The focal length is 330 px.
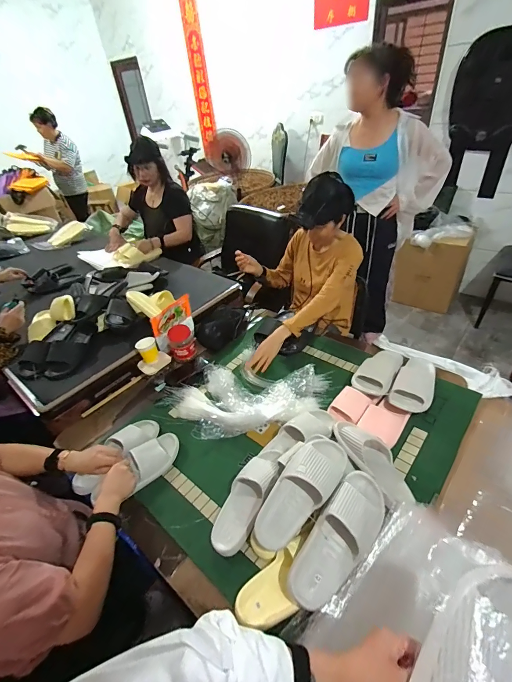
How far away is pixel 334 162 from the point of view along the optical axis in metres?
1.566

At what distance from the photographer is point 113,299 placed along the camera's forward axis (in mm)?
1249

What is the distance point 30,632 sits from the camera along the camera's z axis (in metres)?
0.539

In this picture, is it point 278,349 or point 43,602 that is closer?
point 43,602

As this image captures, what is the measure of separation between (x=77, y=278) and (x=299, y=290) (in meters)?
1.107

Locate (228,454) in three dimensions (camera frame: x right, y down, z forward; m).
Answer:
(-0.081, 0.333, 0.965)

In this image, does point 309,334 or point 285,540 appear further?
point 309,334

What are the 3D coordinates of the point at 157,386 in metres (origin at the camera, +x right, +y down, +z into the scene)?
(-0.349, 0.162, 1.161)

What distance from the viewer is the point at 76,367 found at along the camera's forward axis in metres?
1.127

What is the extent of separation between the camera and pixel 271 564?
0.683 meters

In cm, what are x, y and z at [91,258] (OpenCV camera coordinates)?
(-88.1, -44.4, 176.0)

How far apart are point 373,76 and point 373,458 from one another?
1.413 m

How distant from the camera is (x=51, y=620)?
0.553m

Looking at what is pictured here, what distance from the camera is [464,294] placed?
2196mm

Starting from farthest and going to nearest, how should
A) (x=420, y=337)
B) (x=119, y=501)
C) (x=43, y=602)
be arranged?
(x=420, y=337)
(x=119, y=501)
(x=43, y=602)

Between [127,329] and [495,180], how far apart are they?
7.001 ft

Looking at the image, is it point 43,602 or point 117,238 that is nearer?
point 43,602

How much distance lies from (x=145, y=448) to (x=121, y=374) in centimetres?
35.2

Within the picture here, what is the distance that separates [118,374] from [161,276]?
551mm

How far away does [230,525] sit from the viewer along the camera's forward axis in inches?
29.12

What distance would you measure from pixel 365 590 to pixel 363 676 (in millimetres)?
192

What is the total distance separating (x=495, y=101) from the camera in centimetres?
168.6

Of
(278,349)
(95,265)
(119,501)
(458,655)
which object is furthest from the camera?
(95,265)
